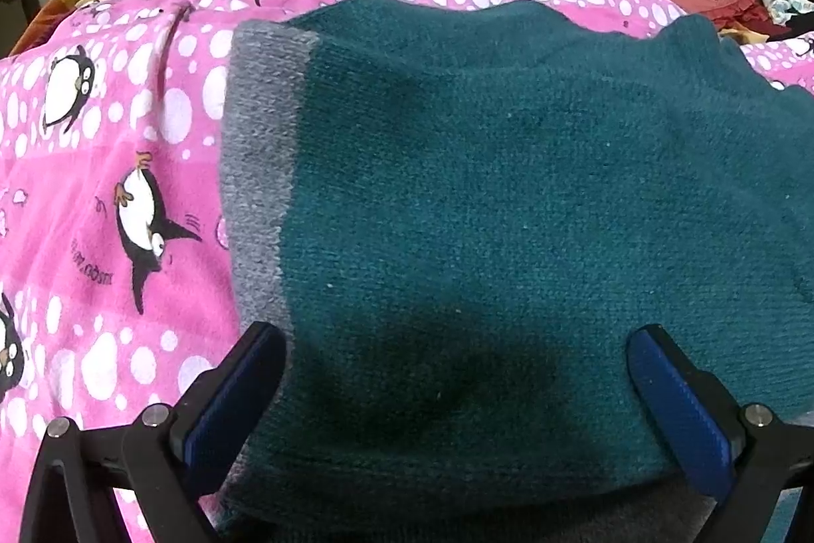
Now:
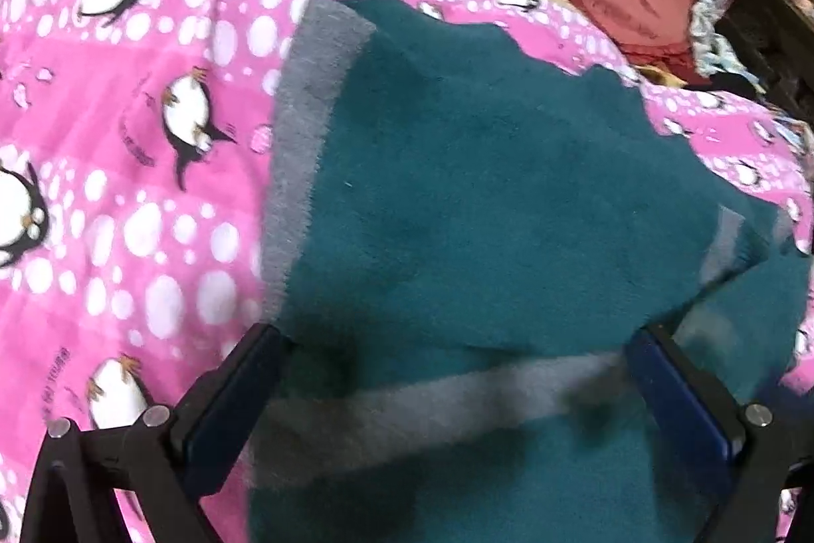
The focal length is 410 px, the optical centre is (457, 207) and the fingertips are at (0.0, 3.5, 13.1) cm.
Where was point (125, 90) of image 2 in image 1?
[83, 198]
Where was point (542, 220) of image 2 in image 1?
[654, 232]
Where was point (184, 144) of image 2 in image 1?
[140, 251]
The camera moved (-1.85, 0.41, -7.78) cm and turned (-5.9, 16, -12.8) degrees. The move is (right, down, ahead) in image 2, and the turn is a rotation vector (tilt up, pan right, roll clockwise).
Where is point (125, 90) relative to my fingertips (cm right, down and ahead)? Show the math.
Same point in image 1: (83, 198)
Lens distortion: too large to triangulate
Depth ≈ 14.6 cm
Right of the camera ≈ -16.4 cm
Down from the camera ≈ -5.7 cm
Offset = (right, down, depth) - fingertips = (-16.4, -5.7, 14.6) - (0.0, 3.5, 13.1) = (-16.4, -9.2, 1.5) cm
Between the fingers? no
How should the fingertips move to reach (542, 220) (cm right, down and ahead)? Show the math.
Same point in image 1: (654, 232)
Lens distortion: too large to triangulate
Depth ≈ 21.4 cm
Right of the camera = (x - centre x) · depth / focal length = (542 - 457) · 21.4 / 410 = 4.4 cm
Down from the camera = (y - centre y) · depth / focal length = (220 - 207) · 21.4 / 410 = 0.7 cm
Offset = (right, down, depth) - fingertips = (4.4, 0.7, 21.4) - (0.0, 3.5, 13.1) = (4.4, -2.8, 8.3) cm
Between the fingers? no
